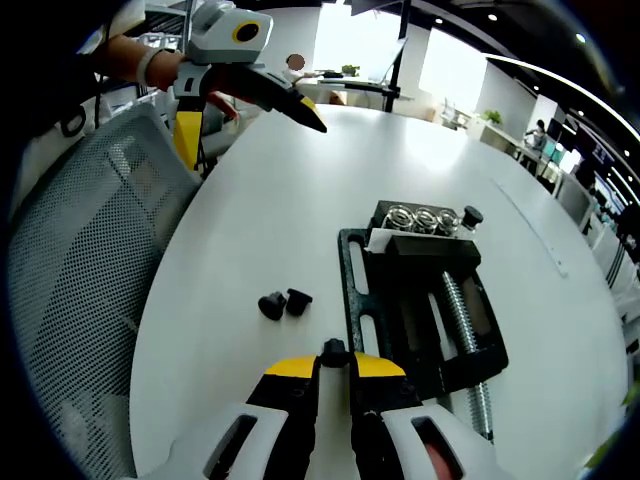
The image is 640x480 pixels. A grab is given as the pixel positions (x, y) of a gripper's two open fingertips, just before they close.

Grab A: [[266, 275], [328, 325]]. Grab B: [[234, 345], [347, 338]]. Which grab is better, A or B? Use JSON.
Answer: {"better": "A", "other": "misses"}

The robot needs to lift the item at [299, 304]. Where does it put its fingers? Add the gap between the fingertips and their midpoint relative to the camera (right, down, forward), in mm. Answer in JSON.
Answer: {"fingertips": [[282, 284], [289, 331]], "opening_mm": 38, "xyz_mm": [-32, 37, 146]}

